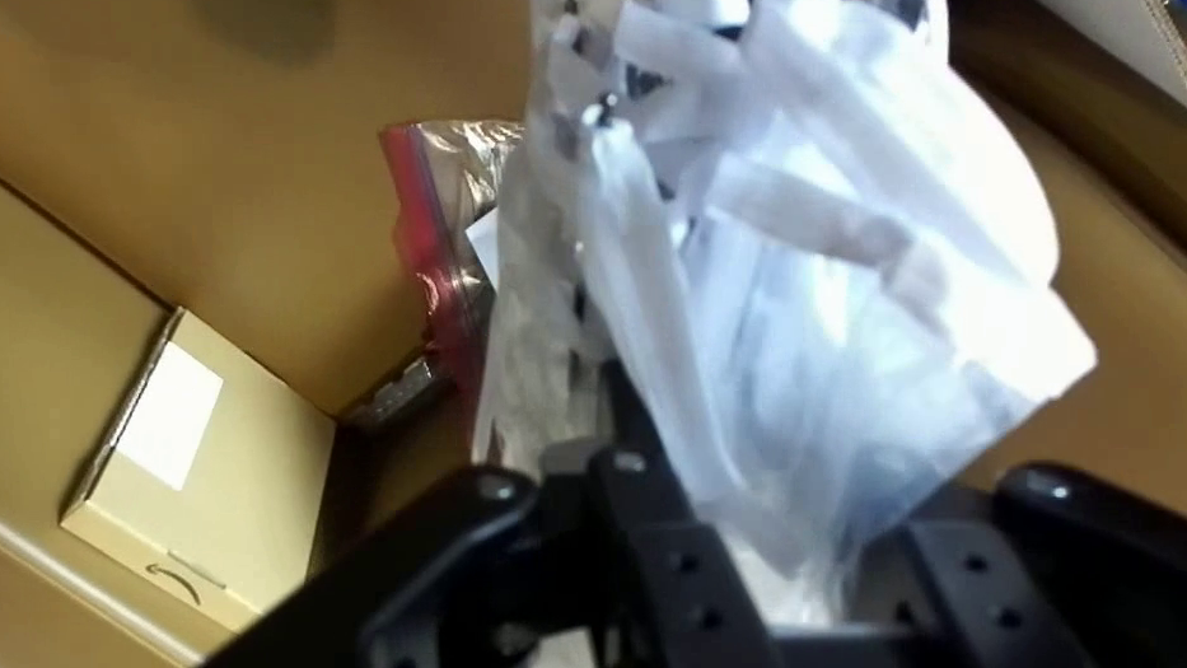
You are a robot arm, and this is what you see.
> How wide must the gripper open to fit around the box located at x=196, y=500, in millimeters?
164 mm
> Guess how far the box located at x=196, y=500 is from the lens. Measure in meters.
0.624 m
